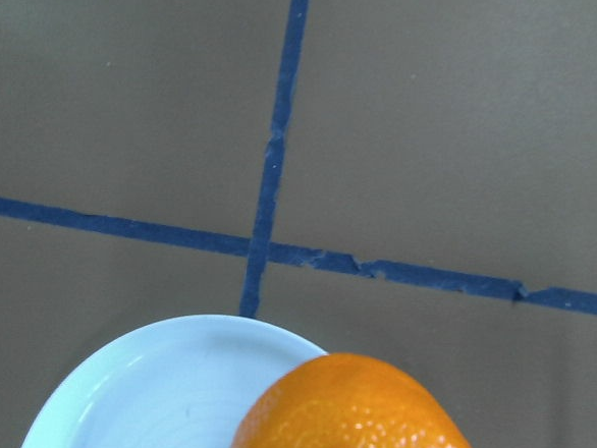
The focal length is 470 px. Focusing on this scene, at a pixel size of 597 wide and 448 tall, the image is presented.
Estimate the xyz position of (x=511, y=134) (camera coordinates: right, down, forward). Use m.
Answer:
(0.101, -0.042, 0.221)

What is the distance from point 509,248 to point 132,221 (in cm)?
18.2

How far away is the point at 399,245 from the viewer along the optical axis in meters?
0.221

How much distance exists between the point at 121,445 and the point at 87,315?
0.064 m

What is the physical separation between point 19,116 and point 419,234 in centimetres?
21.6

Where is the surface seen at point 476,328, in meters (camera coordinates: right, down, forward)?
(0.081, 0.048, 0.214)

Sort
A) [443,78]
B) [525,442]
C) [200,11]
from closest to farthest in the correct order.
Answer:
[525,442]
[443,78]
[200,11]

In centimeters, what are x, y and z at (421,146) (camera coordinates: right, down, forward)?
(5.9, -3.8, 22.6)

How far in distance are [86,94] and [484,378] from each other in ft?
0.795

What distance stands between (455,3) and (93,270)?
8.84 inches

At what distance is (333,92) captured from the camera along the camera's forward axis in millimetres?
235

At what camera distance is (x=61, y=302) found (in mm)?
238

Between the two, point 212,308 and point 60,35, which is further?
point 60,35

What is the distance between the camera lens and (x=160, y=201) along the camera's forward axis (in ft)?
0.780

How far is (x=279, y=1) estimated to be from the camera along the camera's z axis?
24.4cm

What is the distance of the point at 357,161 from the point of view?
0.752 feet

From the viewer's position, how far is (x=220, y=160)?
237 millimetres

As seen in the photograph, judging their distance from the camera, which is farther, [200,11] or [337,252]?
[200,11]

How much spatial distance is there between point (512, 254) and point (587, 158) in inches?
2.23

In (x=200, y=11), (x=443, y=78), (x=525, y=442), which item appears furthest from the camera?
(x=200, y=11)

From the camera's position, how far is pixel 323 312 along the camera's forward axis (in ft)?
0.730

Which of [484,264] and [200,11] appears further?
[200,11]

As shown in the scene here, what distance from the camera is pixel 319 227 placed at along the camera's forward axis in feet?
0.745
